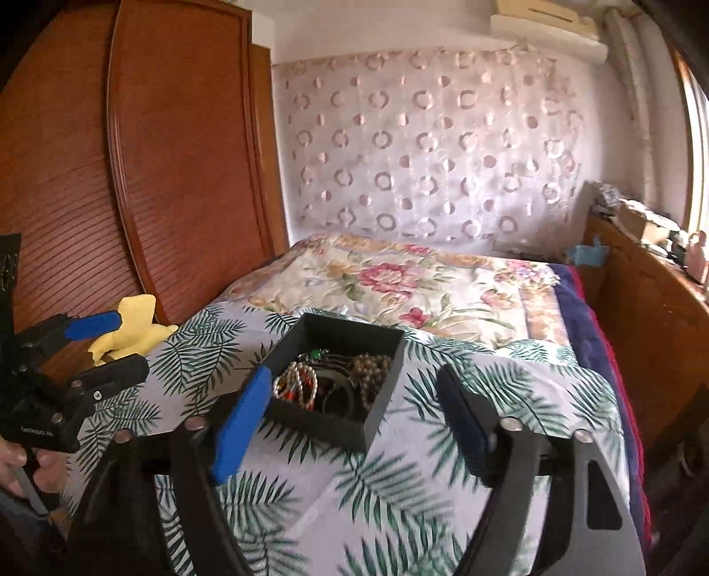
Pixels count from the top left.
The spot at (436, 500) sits 177 mm from the camera.
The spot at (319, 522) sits 169 mm from the camera.
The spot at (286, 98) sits 1761 mm from the camera.
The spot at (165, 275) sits 838 mm from the camera.
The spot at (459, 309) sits 891 mm from the camera.
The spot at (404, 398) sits 280 mm from the camera.
